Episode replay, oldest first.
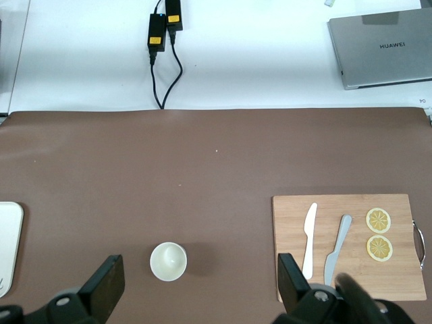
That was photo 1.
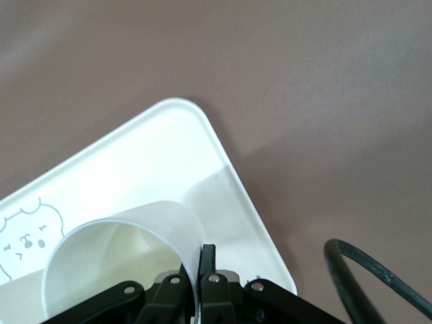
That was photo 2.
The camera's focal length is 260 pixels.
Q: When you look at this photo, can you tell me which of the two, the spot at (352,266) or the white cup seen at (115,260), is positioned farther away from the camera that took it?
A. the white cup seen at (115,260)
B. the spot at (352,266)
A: B
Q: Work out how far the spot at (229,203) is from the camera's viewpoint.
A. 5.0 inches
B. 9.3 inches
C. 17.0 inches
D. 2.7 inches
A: B
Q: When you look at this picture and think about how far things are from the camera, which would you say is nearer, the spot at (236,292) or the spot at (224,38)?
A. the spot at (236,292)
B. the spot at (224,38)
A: A
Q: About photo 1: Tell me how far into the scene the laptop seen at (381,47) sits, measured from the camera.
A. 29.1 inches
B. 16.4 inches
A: A
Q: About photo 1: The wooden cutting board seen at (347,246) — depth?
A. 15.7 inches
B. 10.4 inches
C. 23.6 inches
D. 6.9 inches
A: C
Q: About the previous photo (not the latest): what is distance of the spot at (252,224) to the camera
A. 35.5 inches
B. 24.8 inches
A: B
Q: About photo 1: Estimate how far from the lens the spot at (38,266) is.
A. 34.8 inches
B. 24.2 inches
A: B
